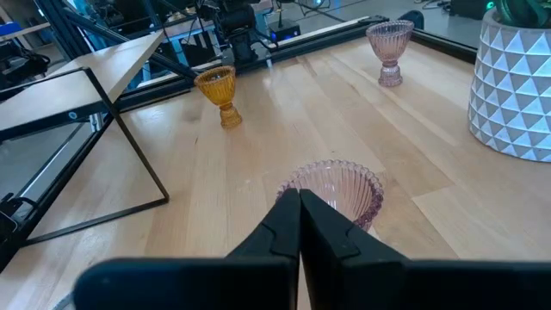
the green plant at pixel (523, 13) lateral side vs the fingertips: right
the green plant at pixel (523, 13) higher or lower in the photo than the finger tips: higher
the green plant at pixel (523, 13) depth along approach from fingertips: 6 inches
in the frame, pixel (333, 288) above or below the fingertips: below
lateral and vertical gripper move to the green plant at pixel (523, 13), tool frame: right: 8 inches; up: 3 inches
